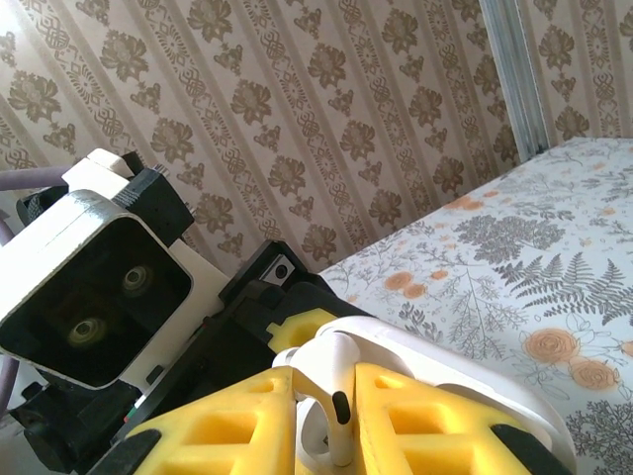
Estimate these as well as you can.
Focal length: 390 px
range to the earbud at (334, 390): 8.3 cm
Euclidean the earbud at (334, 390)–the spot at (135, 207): 7.6 cm
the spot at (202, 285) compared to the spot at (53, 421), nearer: the spot at (202, 285)
